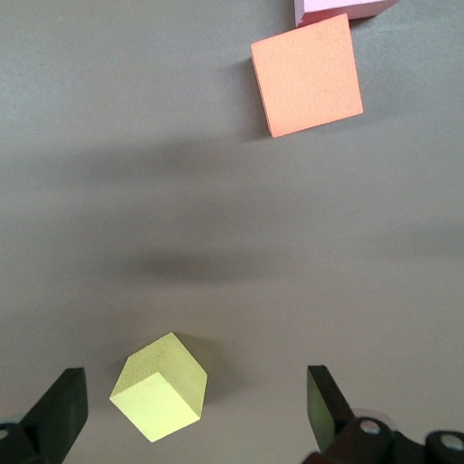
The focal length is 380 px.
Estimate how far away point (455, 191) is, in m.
0.307
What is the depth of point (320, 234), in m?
0.330
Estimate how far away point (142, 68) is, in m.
0.297
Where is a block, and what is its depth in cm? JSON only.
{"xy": [158, 392], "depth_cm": 33.4}
